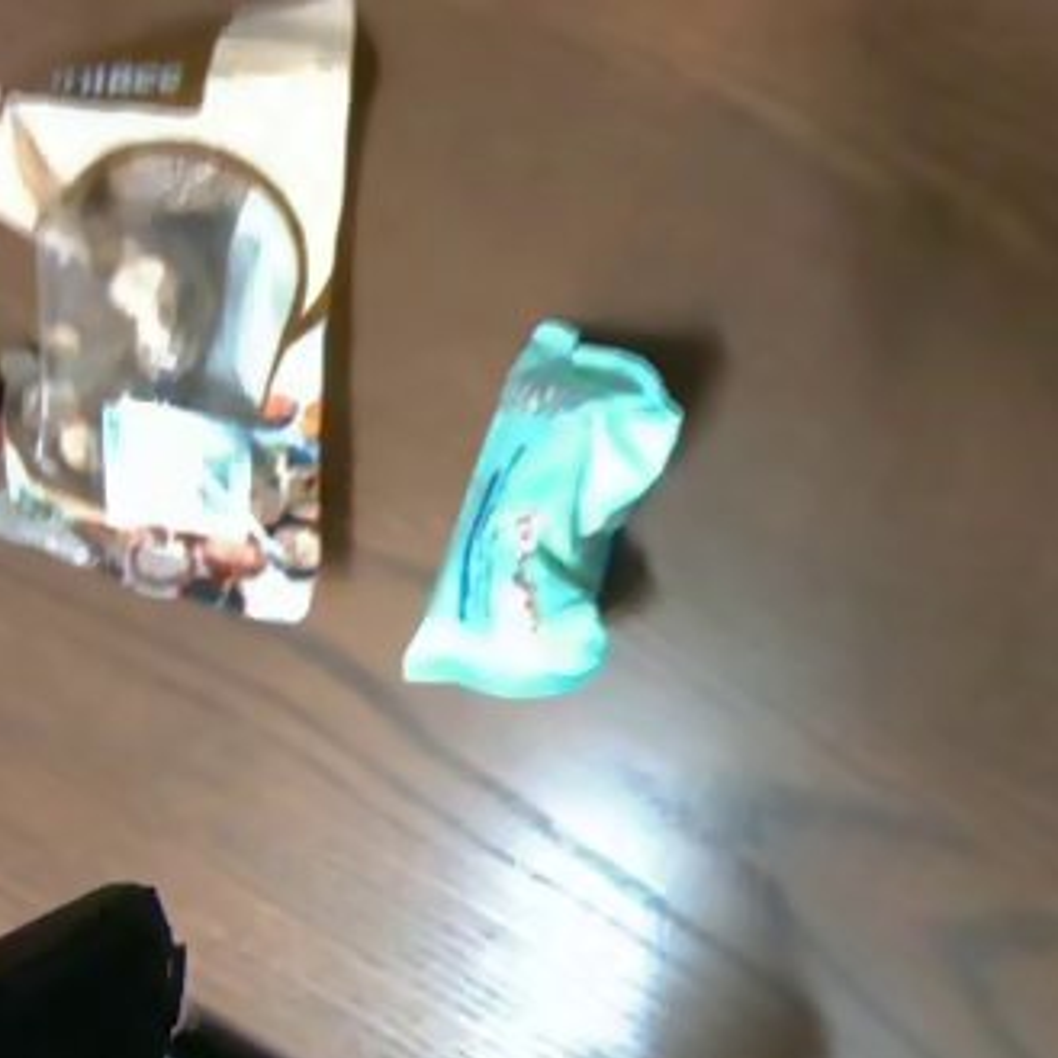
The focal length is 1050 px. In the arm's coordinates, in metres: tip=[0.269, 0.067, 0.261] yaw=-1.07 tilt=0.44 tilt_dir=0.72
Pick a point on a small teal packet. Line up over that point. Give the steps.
Small teal packet: at (548, 519)
Where the gripper would land: (751, 658)
Gap right in the image ≈ -0.061 m
Gap up in the image ≈ 0.047 m
Image right, in the arm's axes = (cos(yaw), sin(yaw)) = (cos(-1.07), sin(-1.07)) = (0.480, -0.877)
Image up, in the arm's axes = (-sin(yaw), cos(yaw)) = (0.877, 0.480)
Move = gap right × image right + gap up × image up = -0.061 × (0.480, -0.877) + 0.047 × (0.877, 0.480) = (0.012, 0.076) m
New position = tip + move = (0.269, 0.067) + (0.012, 0.076) = (0.281, 0.143) m
Length of the move = √(0.012² + 0.076²) = 0.077 m
Lined up to begin with (within 0.02 m)? 0.077 ≥ 0.02, so no
